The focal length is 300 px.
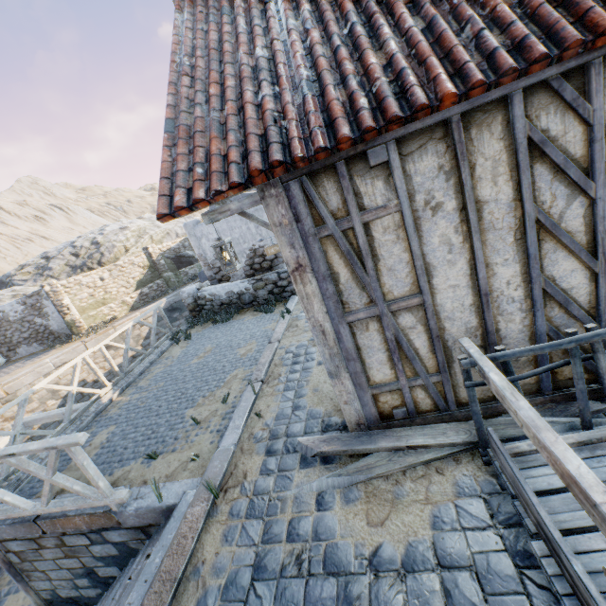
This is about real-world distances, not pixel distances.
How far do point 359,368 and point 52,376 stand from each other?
21.5 feet

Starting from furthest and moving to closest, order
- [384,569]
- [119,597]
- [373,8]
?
[119,597] → [373,8] → [384,569]

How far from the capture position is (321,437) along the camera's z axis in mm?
3572

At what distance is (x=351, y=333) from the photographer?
3061mm

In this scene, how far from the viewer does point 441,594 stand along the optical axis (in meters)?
2.04

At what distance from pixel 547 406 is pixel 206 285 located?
10.6m

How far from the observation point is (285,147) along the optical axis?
98.3 inches

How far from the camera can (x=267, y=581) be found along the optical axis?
2.48 m

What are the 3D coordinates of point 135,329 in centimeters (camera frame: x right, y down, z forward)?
(-887, 138, 1608)

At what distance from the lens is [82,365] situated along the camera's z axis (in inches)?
555

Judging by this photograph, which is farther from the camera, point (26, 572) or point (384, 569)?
point (26, 572)

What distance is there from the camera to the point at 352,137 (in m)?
2.26

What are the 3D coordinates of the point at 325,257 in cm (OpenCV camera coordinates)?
(21, -42, 279)

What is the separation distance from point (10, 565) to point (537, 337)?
817cm

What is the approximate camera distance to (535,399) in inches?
118

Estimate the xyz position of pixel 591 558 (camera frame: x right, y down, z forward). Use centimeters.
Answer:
(178, 157, 187)

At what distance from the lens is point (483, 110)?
2.23m

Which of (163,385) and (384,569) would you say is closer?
(384,569)

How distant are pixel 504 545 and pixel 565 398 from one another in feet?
5.24

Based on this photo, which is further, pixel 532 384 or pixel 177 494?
pixel 177 494

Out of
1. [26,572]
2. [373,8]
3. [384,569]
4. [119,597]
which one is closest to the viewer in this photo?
[384,569]

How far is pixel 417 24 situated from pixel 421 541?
417cm

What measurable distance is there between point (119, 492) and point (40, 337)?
58.5ft
